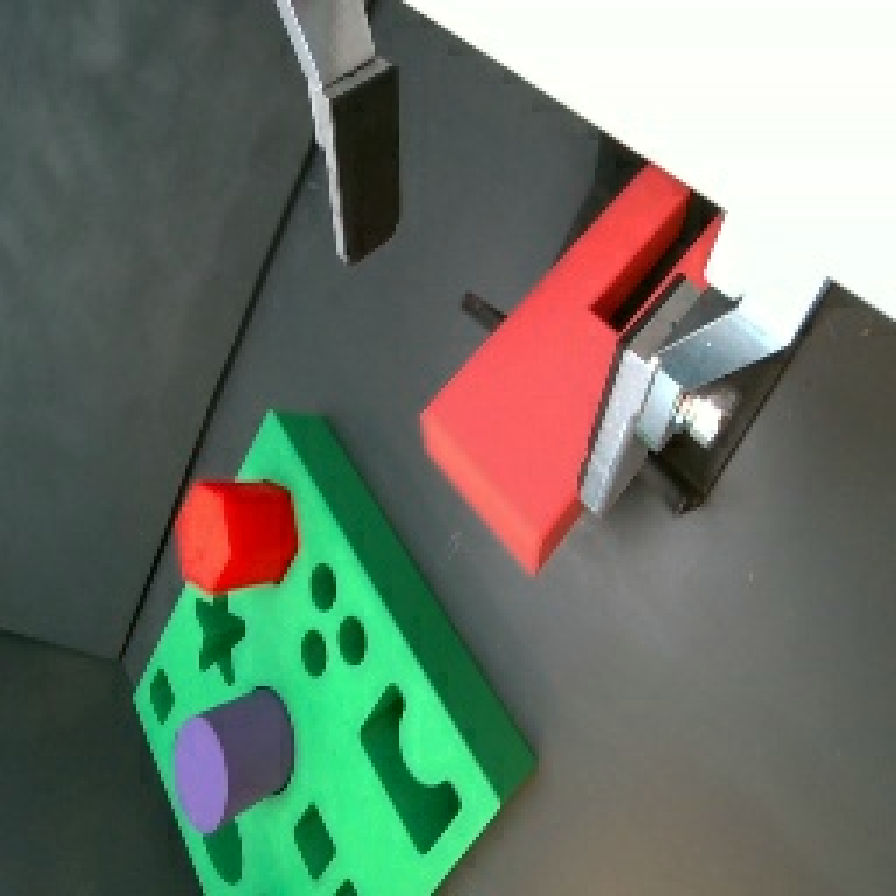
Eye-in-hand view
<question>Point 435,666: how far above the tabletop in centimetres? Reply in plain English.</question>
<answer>Its height is 4 centimetres.</answer>
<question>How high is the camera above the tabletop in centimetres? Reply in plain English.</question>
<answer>The camera is at 30 centimetres.</answer>
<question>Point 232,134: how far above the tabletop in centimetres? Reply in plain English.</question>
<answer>It's 5 centimetres up.</answer>
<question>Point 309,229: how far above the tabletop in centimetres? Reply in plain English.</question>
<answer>Its height is 0 centimetres.</answer>
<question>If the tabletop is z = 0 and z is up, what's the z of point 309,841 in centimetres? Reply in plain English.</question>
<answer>Its height is 4 centimetres.</answer>
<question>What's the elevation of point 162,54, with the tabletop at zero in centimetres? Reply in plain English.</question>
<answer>It's 9 centimetres up.</answer>
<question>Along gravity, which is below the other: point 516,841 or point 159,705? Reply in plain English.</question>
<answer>It's point 516,841.</answer>
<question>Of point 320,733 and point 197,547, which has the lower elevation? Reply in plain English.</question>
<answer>Point 320,733 is lower.</answer>
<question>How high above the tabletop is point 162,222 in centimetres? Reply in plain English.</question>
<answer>It's 6 centimetres up.</answer>
